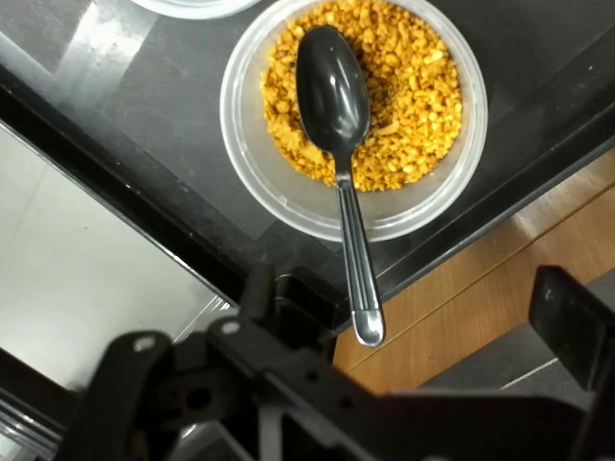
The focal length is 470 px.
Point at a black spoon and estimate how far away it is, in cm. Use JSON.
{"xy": [348, 198], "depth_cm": 22.8}
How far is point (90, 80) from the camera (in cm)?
27.0
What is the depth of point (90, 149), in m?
0.293
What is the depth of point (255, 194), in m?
0.237
